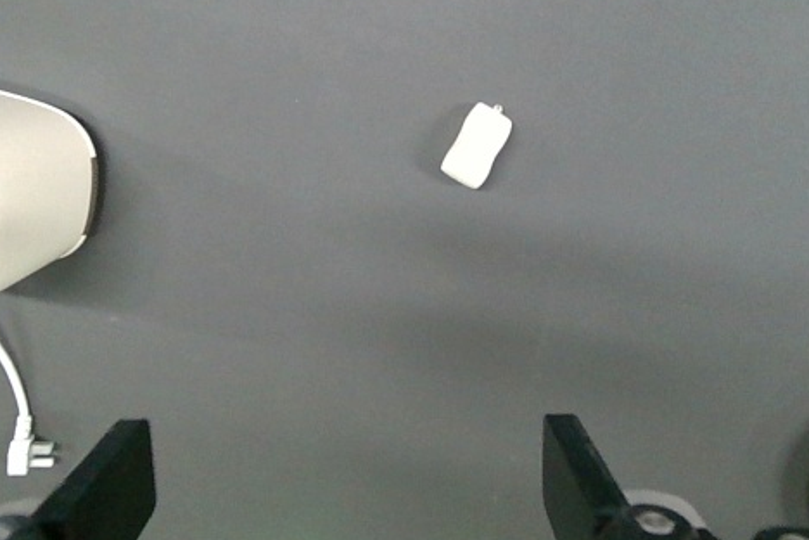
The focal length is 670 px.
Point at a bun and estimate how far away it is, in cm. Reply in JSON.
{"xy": [474, 149], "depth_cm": 52.6}
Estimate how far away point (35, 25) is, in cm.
54.8
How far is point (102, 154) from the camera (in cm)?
57.1
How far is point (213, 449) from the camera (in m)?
0.636
